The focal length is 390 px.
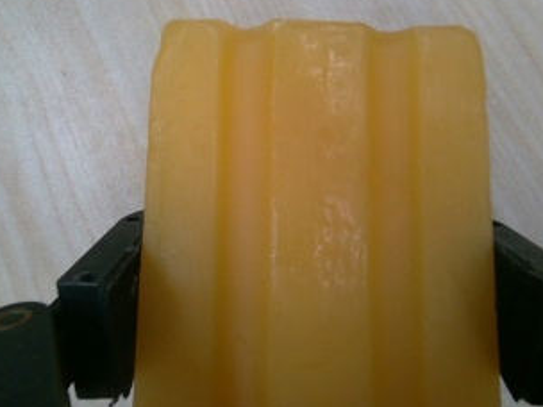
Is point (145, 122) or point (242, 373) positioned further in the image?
point (145, 122)

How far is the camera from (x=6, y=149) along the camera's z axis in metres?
0.110

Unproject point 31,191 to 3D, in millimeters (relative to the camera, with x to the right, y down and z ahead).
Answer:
(-68, -3, 108)

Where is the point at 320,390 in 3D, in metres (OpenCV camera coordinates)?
(0.009, 0.035, 0.072)

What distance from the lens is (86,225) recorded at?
10.8 cm

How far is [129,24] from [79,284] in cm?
8.4

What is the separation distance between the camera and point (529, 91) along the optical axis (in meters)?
0.112

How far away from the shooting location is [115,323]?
67 millimetres

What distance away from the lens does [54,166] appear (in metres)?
0.109

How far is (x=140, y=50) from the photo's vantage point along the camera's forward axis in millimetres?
113

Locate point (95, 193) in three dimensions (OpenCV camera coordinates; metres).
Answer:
(-0.050, -0.003, 0.109)

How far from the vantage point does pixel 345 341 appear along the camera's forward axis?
73mm

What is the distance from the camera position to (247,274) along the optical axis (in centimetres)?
7.6

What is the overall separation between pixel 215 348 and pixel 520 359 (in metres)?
0.056

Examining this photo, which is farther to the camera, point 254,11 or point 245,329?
point 254,11

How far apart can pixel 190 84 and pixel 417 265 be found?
58 mm

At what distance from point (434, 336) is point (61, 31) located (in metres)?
0.127

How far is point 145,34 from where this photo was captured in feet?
0.372

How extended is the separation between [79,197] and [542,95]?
0.446 feet

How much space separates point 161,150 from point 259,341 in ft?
0.139

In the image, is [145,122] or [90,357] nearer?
[90,357]
